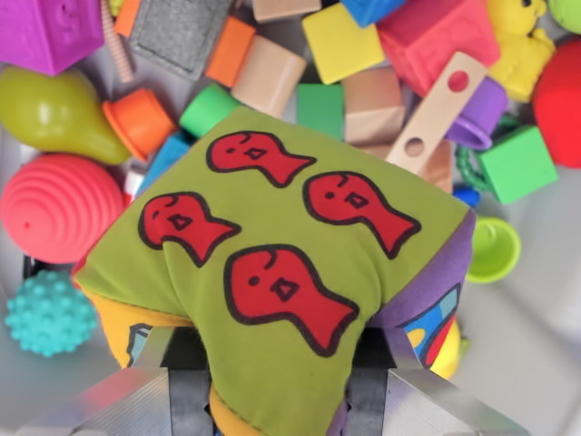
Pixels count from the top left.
Operator: what is distance of the surface at column 566, row 226 to the camera
I need it in millimeters. Leave out the unit.
Robot: 370
Operator: Could you estimate how far the surface at column 474, row 326 is from the camera? I need it in millimeters. Leave out the unit.
Robot: 412
Operator: How much further from the lens than the surface at column 287, row 390 is the surface at column 522, row 353? I need it in millimeters. Leave out the unit.
Robot: 295
Operator: What depth would a depth sensor at the camera report for the surface at column 540, row 225? I need it in millimeters. Leave out the unit.
Robot: 384
Operator: From the camera, how far is the surface at column 510, row 165? I need it in millimeters. Leave out the unit.
Robot: 354
Operator: Tell me the distance between the surface at column 540, row 225 and the surface at column 522, row 353. I need it in millimeters. Leave out the unit.
Robot: 106
Operator: Distance, the surface at column 287, row 390 to the surface at column 474, row 326? I need it in millimeters. Leave out the unit.
Robot: 369
